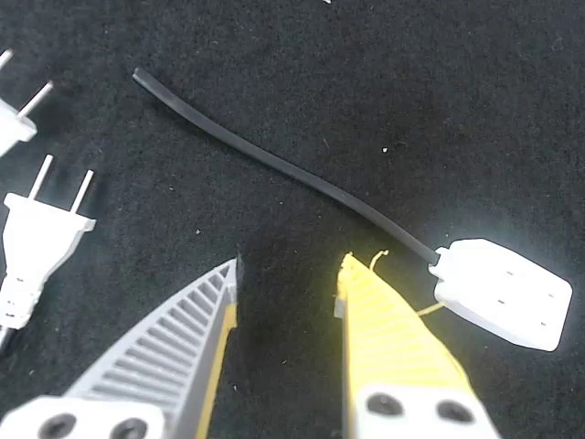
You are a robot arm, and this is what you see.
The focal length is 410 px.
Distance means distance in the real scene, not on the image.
The spot at pixel (312,406) and the spot at pixel (352,41) are 14.9 centimetres apart.
In this image, the depth of the spot at pixel (333,46) is roughly 17.8 centimetres.
From the lens, the spot at pixel (558,284) is about 16.6 centimetres away.
From where the picture was taken, the spot at pixel (462,360) is about 17.3 centimetres away.
The estimated depth of the spot at pixel (312,406) from the camera is 15.5 centimetres.
Relative to the camera, the spot at pixel (218,138) sits at a depth of 15.7 centimetres.
Between the spot at pixel (218,138) and the spot at pixel (333,46), the distance is 6.6 centimetres.
Seen from the camera, the spot at pixel (378,208) lies at a depth of 17.3 centimetres.
